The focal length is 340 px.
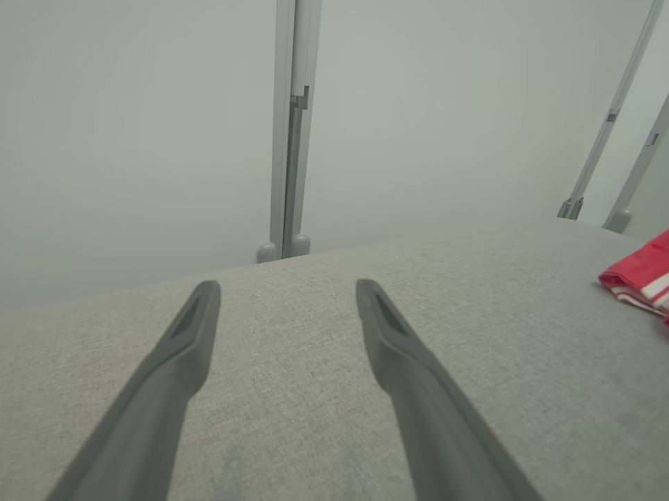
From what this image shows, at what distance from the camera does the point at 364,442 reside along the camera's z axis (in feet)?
0.52

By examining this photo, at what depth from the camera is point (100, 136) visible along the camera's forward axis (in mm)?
409

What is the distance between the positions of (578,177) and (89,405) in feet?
4.32

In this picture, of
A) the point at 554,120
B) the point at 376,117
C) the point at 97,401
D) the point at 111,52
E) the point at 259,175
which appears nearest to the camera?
the point at 97,401

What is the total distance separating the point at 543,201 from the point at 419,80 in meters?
0.63

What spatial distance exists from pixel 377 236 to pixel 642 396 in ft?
1.92

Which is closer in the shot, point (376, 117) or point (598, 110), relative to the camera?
point (376, 117)

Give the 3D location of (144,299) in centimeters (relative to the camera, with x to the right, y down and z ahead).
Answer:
(-14.5, 3.7, 24.4)

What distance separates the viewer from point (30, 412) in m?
0.14

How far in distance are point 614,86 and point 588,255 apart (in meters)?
0.85

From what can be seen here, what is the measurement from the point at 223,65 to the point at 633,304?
0.54 meters

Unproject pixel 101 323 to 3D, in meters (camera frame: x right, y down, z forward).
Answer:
(-0.157, 0.049, 0.210)

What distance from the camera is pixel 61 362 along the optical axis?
176 mm

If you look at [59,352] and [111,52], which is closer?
[59,352]

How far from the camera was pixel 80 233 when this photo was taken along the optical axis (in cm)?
43.7

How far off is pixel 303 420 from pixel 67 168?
44.6 cm

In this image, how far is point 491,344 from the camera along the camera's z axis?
242 mm

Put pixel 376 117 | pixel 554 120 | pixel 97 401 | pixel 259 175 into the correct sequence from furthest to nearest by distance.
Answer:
1. pixel 554 120
2. pixel 376 117
3. pixel 259 175
4. pixel 97 401

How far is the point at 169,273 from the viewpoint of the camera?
0.54m

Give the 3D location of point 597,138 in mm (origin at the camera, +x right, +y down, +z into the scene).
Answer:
(762, -325, 1066)

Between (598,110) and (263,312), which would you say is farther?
(598,110)

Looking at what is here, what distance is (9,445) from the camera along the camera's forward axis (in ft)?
0.43

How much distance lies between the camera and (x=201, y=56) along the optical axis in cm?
44.3
